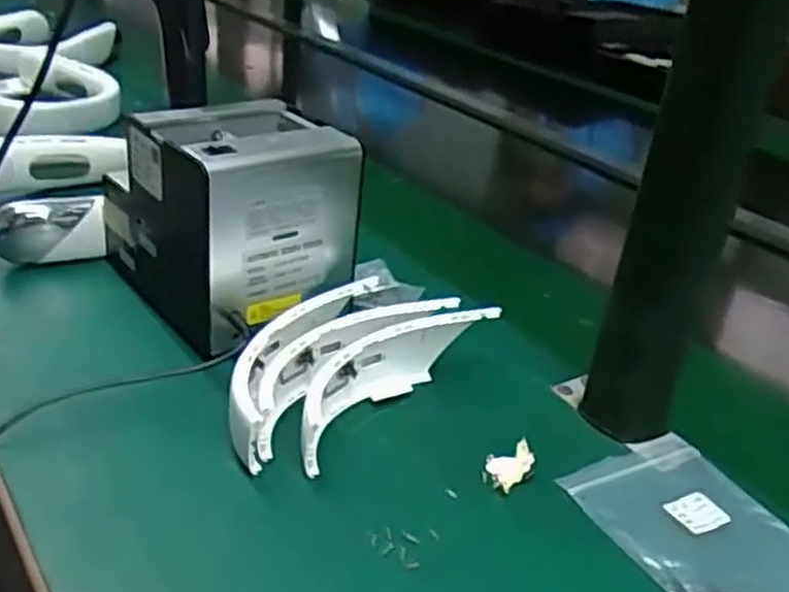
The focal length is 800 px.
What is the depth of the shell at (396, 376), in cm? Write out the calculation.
Endpoints: (304, 473), (499, 308)
Actual size ≈ 17.0 cm
Apparent size = sqrt((499 - 304)^2 + (473 - 308)^2) = 255 px
Distance from the camera = focal length * actual size / apparent size = 800 * 17.0 / 255 = 53.3 cm
